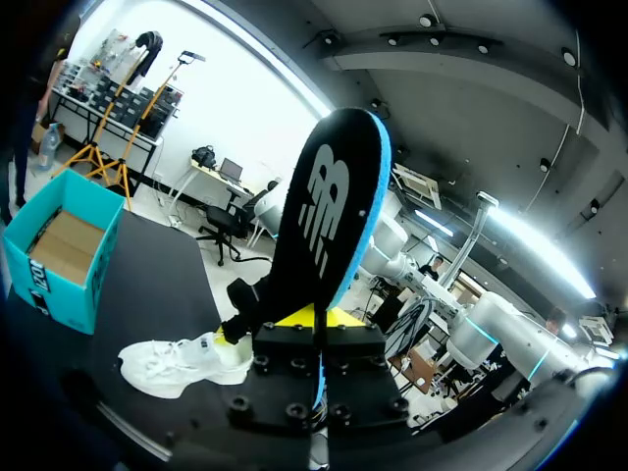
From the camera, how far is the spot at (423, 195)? 447.3 centimeters.
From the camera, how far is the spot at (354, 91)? 321.6 centimeters.
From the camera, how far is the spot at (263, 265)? 297.1 centimeters.
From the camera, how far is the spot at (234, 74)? 224.0 centimeters.
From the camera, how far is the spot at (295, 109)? 314.0 centimeters.
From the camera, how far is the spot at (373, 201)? 9.2 centimeters.
